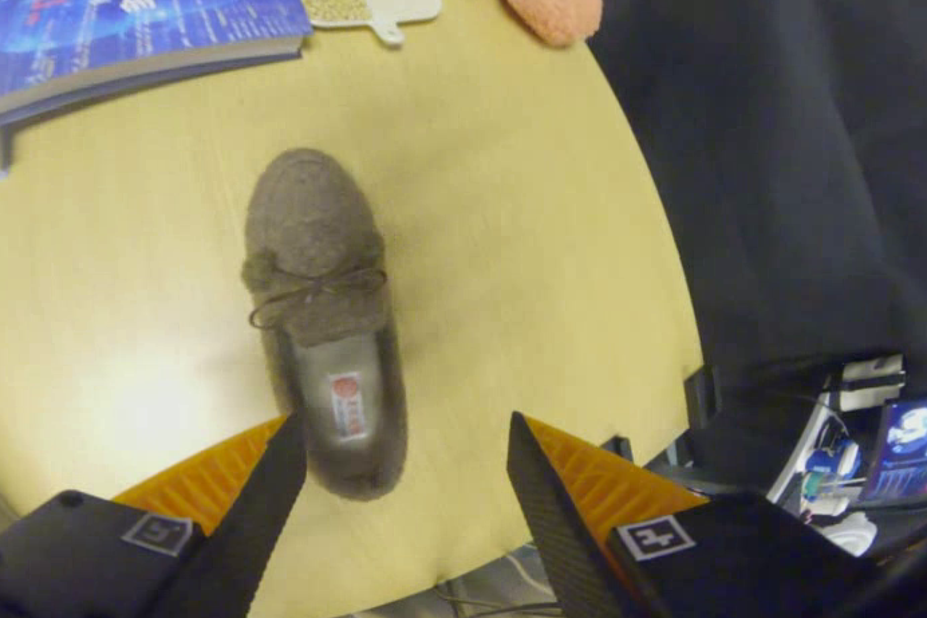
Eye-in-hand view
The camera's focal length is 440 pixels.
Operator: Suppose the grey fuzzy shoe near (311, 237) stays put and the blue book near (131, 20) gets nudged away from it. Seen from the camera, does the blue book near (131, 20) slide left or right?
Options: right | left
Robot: left
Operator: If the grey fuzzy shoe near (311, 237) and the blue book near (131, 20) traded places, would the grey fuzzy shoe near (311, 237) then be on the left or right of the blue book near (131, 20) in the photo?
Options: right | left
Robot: left
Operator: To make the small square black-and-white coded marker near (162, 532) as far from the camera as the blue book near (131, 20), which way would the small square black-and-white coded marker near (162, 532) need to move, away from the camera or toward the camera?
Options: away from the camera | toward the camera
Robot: away from the camera
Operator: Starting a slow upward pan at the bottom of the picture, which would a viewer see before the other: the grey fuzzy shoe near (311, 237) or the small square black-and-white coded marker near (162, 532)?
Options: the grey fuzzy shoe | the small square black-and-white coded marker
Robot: the small square black-and-white coded marker
